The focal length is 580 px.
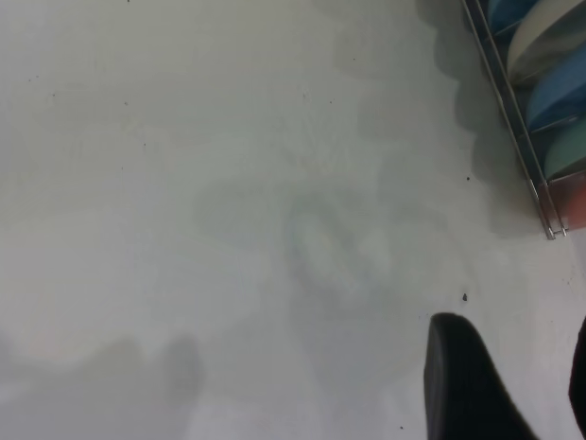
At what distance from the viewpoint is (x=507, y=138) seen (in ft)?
1.348

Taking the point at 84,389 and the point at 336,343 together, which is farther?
the point at 336,343

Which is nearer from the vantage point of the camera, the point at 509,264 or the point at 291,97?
the point at 291,97

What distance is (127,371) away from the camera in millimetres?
230

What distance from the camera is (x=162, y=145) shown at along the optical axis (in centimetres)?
26.0

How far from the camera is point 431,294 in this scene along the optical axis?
0.334 metres

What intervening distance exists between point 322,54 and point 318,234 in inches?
4.16

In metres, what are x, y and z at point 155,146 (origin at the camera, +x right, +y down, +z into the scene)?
(-0.061, -0.033, 0.258)

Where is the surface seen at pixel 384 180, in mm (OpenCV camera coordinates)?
(53, -23, 334)

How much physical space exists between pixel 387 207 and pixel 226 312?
4.75 inches

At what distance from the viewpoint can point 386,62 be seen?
358mm

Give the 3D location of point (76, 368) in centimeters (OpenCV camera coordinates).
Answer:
(-8.1, 5.6, 22.0)

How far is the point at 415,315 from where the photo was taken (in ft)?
1.061

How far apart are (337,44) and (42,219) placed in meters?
0.195

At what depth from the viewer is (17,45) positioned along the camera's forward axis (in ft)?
0.773

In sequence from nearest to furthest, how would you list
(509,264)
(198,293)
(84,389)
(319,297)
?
(84,389), (198,293), (319,297), (509,264)

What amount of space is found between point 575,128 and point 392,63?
0.120m

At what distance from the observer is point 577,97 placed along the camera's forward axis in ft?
1.112

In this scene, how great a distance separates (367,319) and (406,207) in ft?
0.247

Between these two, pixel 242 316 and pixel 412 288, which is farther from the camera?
pixel 412 288

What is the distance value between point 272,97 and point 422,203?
0.373ft

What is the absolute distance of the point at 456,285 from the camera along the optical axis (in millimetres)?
348

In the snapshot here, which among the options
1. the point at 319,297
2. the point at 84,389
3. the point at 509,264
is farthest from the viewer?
the point at 509,264
